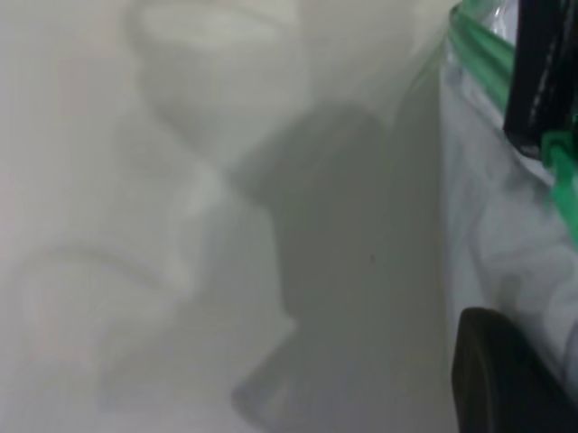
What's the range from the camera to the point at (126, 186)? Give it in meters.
0.222 meters, roughly.
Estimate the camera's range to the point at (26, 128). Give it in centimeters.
Approximately 22.0 centimeters.
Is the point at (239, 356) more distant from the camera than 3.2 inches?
Yes
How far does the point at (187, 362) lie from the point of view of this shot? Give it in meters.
Looks like 0.198 meters.
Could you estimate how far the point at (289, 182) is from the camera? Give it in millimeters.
Somewhere near 242 millimeters.
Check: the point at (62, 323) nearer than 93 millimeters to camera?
No
